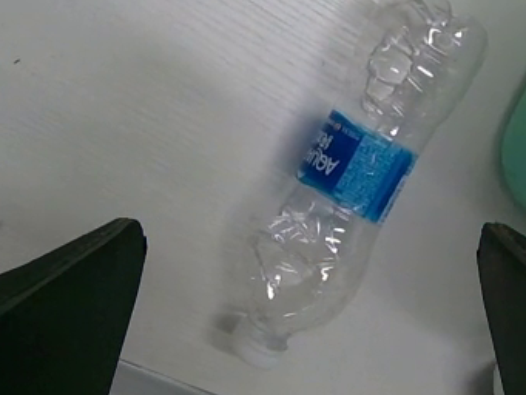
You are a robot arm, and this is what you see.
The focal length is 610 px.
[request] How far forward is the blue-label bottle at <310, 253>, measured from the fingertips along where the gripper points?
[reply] approx. 11.4 centimeters
